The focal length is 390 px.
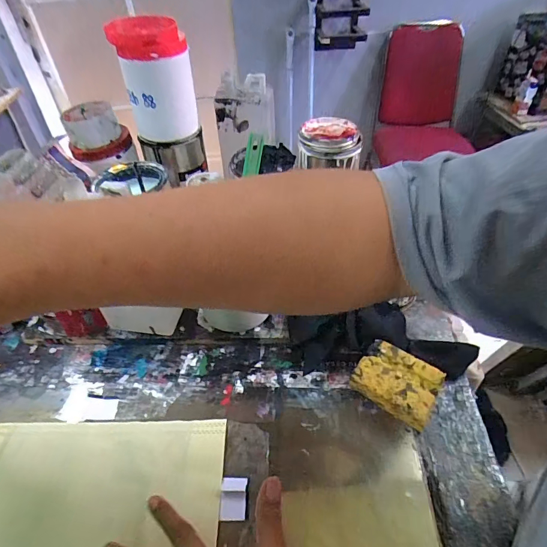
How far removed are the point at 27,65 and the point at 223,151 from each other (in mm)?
1559

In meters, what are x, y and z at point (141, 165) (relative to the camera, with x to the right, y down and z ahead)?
(-0.205, -0.168, 0.603)

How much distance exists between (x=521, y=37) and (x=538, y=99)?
1.047ft

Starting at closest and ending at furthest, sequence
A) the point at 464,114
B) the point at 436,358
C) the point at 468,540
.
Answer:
the point at 468,540
the point at 436,358
the point at 464,114

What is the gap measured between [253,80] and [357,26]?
134.0 centimetres

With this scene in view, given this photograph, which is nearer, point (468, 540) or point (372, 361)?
point (468, 540)

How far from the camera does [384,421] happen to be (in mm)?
455

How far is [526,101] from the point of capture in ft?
5.417

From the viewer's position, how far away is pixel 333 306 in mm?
254

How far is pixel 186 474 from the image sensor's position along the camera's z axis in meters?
0.413

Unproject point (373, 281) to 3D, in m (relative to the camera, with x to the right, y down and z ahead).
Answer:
(0.064, 0.005, 0.248)

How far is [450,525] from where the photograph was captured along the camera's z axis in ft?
1.257

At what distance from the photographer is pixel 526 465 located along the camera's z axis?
1188mm

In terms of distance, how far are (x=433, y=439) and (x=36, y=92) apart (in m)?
2.106

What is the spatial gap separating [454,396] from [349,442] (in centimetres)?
14.5

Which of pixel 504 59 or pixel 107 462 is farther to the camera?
pixel 504 59

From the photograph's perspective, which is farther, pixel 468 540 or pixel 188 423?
pixel 188 423

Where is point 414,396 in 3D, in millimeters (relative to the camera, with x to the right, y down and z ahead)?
(160, 140, 438)

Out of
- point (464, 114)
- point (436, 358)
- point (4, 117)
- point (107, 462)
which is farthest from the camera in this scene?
point (464, 114)

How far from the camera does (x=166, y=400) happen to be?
0.485 m

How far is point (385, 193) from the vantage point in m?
0.234

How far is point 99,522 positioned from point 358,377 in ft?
1.013

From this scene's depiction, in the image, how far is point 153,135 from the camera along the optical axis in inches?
25.74
